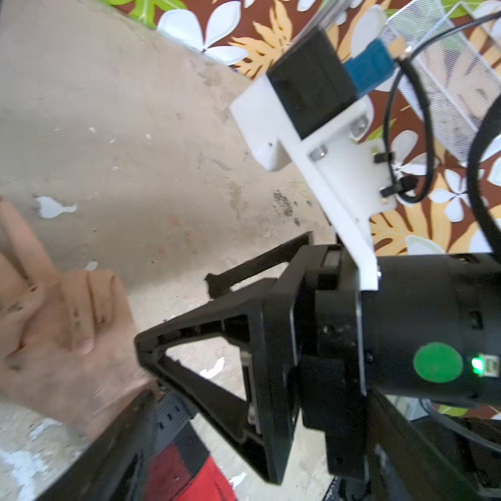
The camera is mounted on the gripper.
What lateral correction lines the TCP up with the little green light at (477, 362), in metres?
Right: 0.07 m.
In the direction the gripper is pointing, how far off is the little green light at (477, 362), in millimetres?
Roughly 6 mm.
